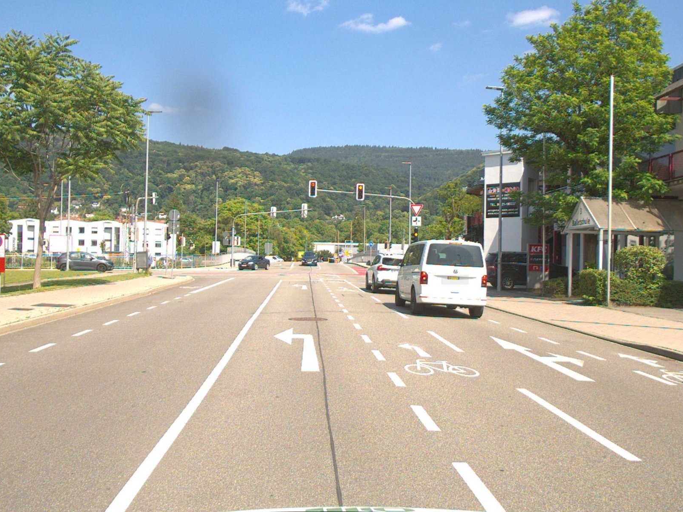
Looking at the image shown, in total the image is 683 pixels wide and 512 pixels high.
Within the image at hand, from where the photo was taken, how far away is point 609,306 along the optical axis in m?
21.2

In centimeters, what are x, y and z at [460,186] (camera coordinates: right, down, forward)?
(1025, -566, 5946)

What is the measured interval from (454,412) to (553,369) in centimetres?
344

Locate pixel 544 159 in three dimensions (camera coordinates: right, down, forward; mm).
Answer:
(7761, -3540, 26616)

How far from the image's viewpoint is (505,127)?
28.2 m

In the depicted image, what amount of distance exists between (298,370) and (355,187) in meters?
36.8

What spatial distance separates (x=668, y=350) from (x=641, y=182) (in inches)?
543

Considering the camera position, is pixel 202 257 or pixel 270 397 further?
pixel 202 257

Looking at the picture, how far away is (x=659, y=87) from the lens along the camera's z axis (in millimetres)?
27140

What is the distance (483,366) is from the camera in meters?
9.76

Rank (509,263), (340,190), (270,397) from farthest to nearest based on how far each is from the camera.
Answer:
(340,190) → (509,263) → (270,397)

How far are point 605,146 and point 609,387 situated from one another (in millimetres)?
18318

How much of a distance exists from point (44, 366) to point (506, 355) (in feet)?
22.5

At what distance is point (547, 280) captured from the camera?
89.8 ft

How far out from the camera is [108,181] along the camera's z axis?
2436cm

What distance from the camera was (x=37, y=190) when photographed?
81.1ft

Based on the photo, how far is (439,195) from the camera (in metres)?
52.7

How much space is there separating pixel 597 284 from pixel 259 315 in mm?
11814

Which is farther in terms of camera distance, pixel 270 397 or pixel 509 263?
pixel 509 263

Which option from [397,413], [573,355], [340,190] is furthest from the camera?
[340,190]

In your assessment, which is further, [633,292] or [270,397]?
[633,292]

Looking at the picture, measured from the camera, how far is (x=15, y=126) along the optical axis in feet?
73.1

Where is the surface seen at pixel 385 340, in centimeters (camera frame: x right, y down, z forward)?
(78, 143, 1224)
